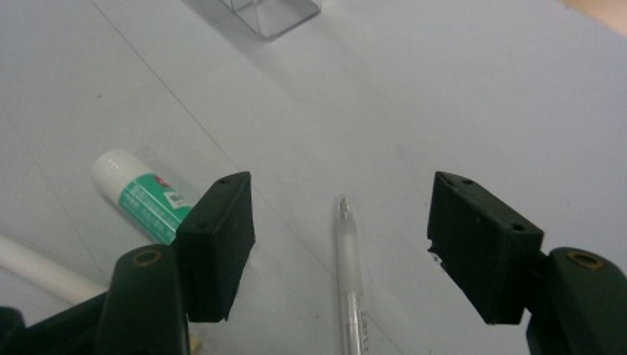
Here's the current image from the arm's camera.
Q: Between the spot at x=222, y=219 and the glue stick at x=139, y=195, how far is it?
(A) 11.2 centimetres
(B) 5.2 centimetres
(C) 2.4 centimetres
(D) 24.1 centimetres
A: A
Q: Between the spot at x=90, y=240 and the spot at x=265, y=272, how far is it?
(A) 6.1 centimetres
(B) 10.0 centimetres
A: B
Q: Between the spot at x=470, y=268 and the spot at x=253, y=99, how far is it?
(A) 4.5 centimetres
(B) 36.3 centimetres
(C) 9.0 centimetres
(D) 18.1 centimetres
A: D
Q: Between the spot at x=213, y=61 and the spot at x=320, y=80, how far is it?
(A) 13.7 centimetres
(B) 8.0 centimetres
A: B
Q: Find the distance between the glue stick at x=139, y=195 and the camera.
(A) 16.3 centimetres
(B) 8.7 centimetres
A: A
